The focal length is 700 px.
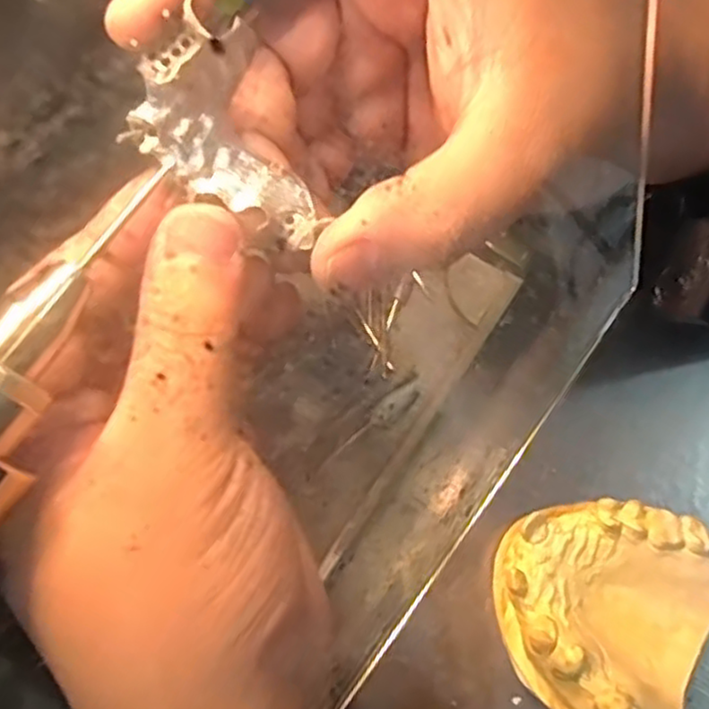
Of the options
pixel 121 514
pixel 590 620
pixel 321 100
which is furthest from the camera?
pixel 590 620

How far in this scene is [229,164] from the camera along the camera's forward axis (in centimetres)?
15.4

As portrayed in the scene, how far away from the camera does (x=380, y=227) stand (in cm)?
15.0

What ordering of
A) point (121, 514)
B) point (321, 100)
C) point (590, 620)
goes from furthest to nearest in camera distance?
point (590, 620) > point (321, 100) > point (121, 514)

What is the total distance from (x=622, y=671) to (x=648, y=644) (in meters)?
0.018

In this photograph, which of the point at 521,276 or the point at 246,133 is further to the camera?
the point at 521,276

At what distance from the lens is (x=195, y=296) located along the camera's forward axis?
0.149m

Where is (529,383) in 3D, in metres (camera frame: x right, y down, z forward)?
(0.063, 0.010, 0.251)

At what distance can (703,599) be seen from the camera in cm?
21.2

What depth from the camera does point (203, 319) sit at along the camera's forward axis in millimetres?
149

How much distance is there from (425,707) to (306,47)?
19.6cm

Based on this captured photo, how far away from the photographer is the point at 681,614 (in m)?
0.216

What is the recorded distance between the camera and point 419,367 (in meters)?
0.238

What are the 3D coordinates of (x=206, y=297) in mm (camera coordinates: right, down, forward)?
(-32, -12, 150)

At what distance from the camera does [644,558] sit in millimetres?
214

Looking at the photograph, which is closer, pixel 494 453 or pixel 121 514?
pixel 121 514

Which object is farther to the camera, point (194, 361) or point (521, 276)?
point (521, 276)

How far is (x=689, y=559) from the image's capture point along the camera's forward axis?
0.210m

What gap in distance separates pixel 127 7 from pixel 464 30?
70mm

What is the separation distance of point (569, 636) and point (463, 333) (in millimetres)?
99

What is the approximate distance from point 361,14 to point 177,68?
5.1 centimetres

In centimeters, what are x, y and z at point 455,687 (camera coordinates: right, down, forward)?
(3.3, 10.7, 22.6)
